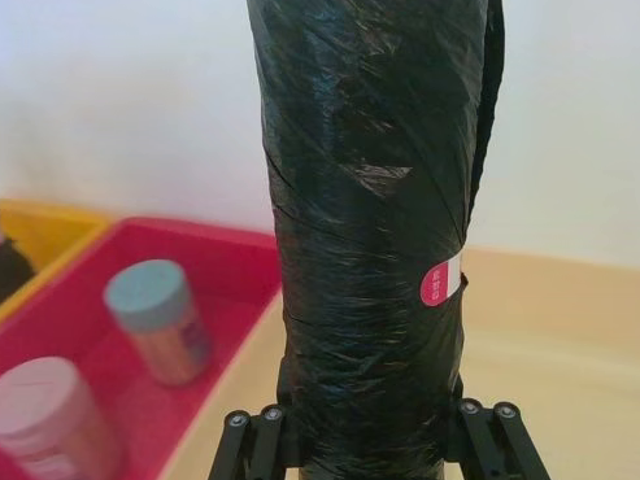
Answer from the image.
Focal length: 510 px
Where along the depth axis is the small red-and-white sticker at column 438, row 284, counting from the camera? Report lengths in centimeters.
11.4
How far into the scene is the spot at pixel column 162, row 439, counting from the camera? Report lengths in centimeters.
33.4
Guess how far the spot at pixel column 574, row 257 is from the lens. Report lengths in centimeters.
31.9
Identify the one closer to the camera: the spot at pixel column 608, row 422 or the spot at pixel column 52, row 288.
spot at pixel column 608, row 422
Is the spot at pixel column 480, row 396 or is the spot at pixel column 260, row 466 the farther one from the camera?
spot at pixel column 480, row 396
